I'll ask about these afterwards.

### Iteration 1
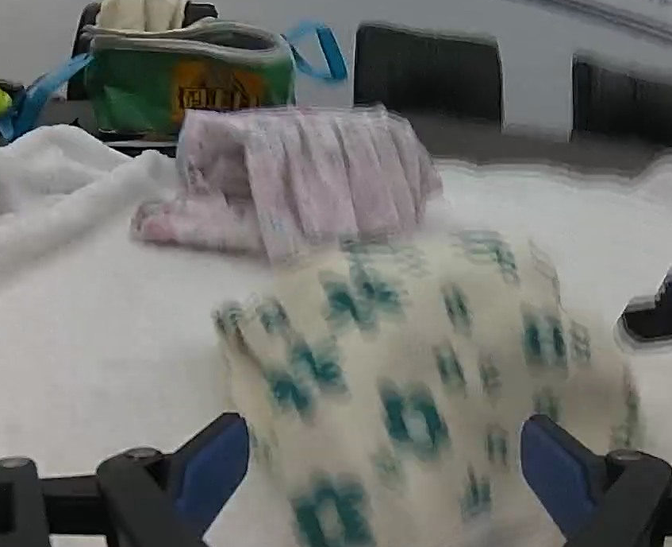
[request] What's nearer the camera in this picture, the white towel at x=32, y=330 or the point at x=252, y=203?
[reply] the white towel at x=32, y=330
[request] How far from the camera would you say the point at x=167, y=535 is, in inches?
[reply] 2.9 inches
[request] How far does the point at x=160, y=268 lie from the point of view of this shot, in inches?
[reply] 15.9 inches

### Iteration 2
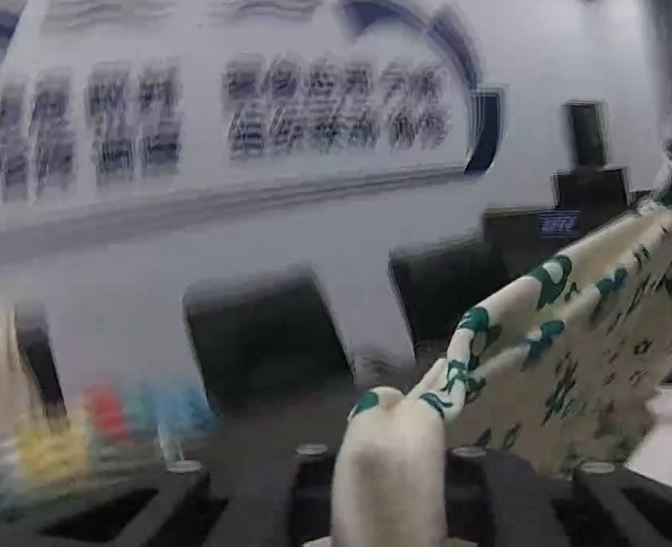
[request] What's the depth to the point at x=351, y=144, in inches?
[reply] 124.4 inches
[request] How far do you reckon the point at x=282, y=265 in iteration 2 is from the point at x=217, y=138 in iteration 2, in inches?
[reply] 28.1 inches
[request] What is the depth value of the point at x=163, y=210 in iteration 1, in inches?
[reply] 17.9 inches

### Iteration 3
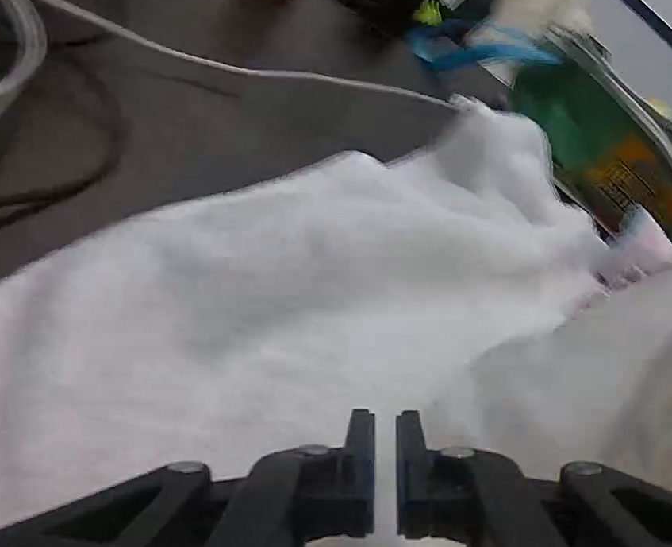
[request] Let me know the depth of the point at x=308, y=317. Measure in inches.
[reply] 9.0 inches
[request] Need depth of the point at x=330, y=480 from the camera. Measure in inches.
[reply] 4.2 inches
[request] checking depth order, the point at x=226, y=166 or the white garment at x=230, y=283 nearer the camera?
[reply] the white garment at x=230, y=283
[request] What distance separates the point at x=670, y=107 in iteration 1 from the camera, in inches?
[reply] 69.2 inches
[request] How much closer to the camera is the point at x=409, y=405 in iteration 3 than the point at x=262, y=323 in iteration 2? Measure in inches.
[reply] 66.1 inches
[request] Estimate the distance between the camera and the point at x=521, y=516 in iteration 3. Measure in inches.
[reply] 3.1 inches
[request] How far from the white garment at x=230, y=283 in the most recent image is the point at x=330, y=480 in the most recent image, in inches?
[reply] 4.1 inches
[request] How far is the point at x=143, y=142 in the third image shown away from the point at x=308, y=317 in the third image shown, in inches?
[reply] 4.6 inches
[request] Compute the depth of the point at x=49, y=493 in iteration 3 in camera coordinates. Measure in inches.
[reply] 4.8 inches
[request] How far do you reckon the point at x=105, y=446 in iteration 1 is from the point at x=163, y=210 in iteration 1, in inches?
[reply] 10.2 inches
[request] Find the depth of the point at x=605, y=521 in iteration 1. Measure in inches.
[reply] 2.9 inches
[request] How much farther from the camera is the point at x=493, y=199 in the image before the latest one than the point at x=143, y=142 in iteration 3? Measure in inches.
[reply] 134.4 inches
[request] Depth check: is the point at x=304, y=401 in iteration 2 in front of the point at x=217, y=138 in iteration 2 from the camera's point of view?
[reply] yes
